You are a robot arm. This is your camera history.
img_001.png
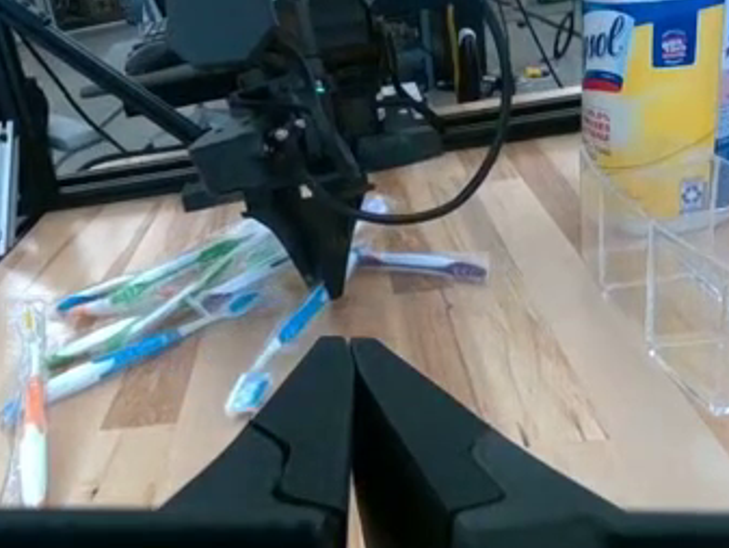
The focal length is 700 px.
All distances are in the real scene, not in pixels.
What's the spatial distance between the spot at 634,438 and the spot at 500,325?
about 11 centimetres
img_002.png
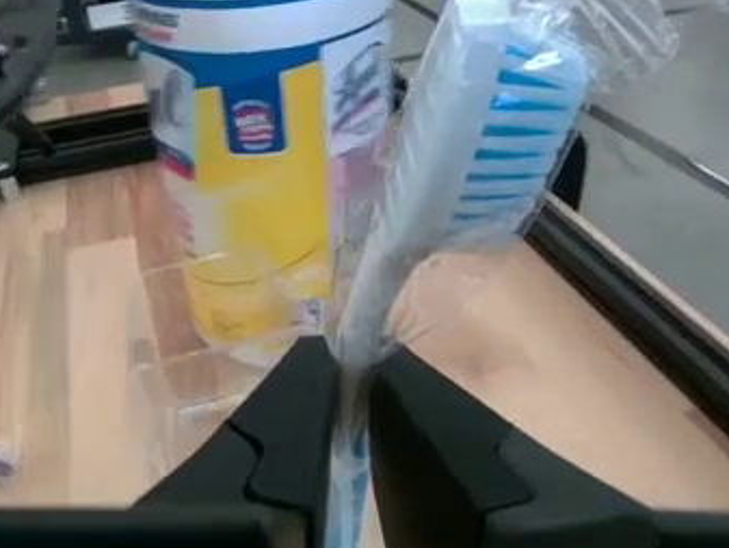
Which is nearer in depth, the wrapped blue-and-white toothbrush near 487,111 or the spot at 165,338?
the wrapped blue-and-white toothbrush near 487,111
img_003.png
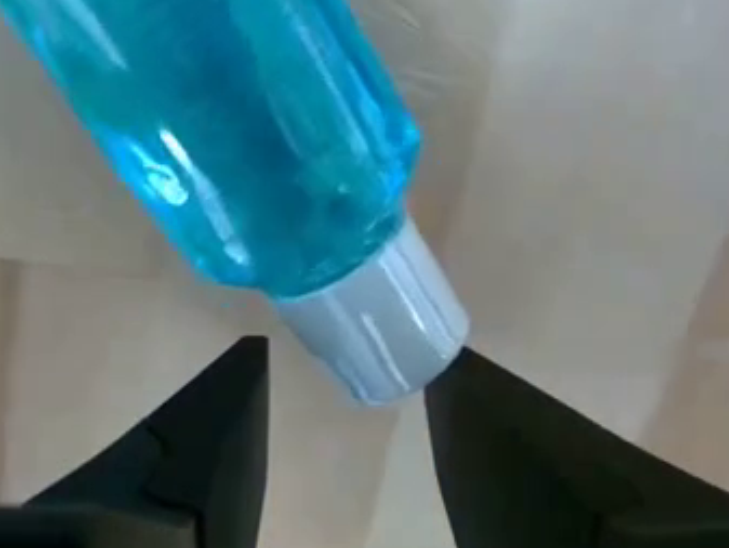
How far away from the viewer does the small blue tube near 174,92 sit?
about 8 centimetres
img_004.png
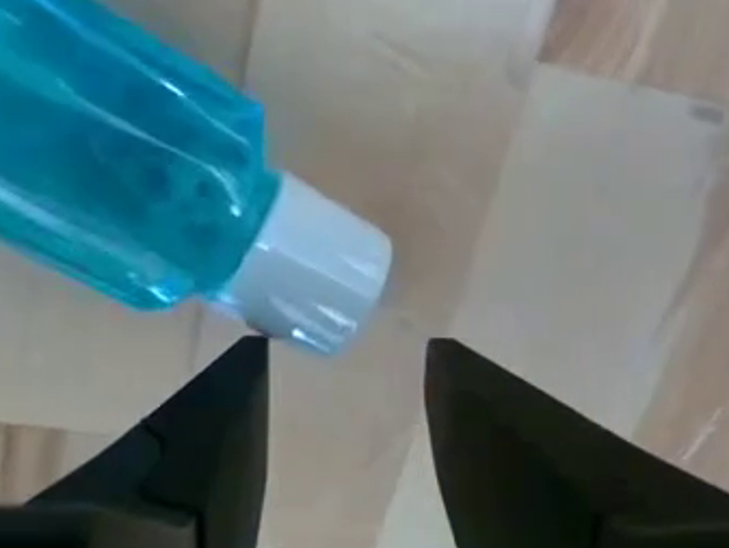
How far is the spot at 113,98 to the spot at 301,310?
about 4 centimetres
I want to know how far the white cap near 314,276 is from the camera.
about 10 centimetres
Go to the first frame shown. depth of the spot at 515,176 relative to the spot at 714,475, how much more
about 34 centimetres
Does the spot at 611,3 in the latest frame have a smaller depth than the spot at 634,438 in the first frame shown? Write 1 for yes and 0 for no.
1
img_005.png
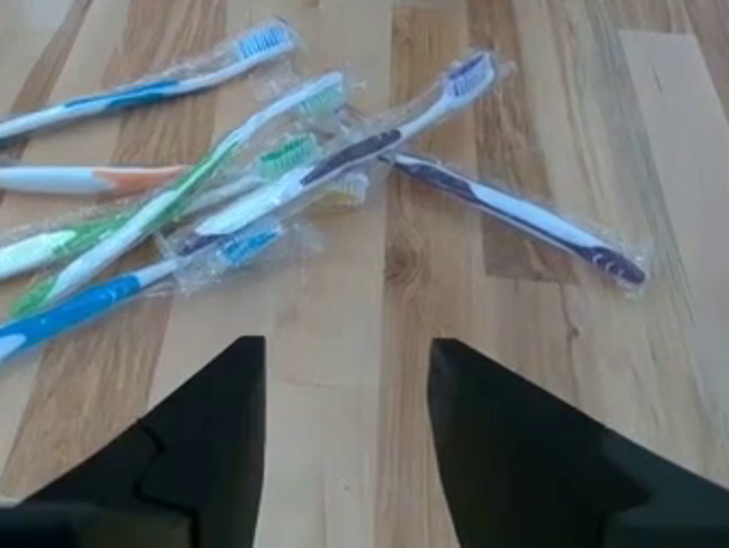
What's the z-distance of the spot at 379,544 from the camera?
about 24 centimetres
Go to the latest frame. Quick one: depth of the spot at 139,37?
about 38 centimetres
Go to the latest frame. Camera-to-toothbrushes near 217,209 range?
about 30 centimetres
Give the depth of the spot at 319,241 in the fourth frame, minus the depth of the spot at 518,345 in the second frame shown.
-26 centimetres
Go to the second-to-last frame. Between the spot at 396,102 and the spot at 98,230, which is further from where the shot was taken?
the spot at 396,102
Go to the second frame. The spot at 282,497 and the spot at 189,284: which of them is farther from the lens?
the spot at 189,284
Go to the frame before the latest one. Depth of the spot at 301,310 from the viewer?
about 10 centimetres
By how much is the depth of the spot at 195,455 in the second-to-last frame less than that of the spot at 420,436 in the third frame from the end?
6 centimetres
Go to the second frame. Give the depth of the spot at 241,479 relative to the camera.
about 6 centimetres
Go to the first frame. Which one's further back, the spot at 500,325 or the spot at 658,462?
the spot at 500,325
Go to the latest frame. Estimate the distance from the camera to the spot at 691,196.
about 35 centimetres
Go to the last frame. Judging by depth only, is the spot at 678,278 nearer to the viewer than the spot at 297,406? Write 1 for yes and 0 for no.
0
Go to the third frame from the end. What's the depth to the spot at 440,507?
about 13 centimetres
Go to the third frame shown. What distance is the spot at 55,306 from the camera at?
about 11 centimetres
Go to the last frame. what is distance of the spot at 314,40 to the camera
about 39 centimetres
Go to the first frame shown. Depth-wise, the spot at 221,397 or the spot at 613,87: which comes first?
the spot at 221,397
